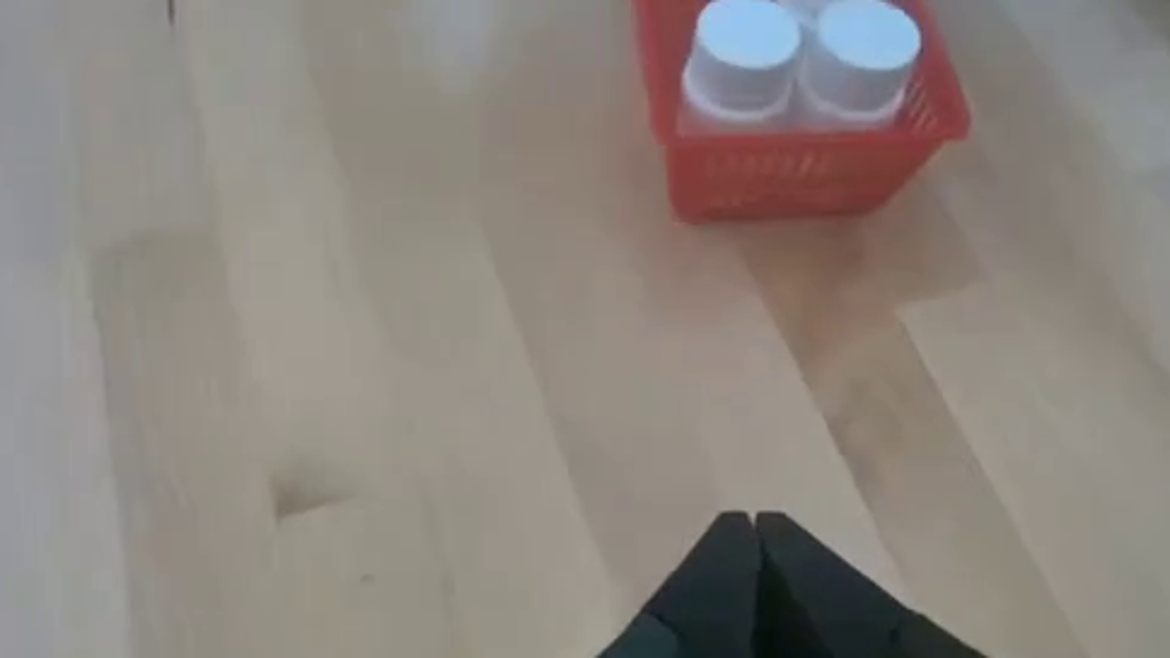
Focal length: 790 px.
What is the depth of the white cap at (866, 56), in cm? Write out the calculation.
Actual size ≈ 3.5 cm
Edge pixels: (816, 39), (910, 71)
Apparent size = √((910 − 816)² + (71 − 39)²) = 99 px
Depth = focal length × actual size ÷ apparent size = 790 × 3.5 ÷ 99 = 27.9 cm
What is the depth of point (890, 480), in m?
0.284
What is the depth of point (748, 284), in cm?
31.8
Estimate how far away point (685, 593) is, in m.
0.078
